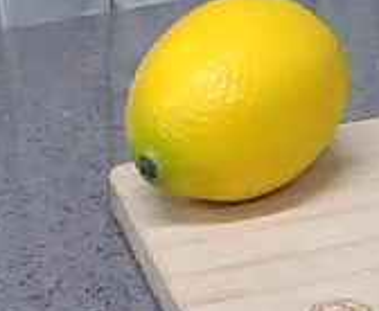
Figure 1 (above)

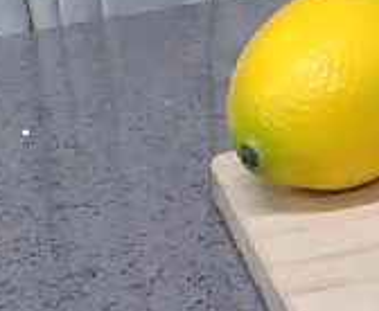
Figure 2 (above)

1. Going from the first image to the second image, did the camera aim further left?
yes
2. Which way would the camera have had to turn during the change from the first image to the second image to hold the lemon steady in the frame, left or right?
right
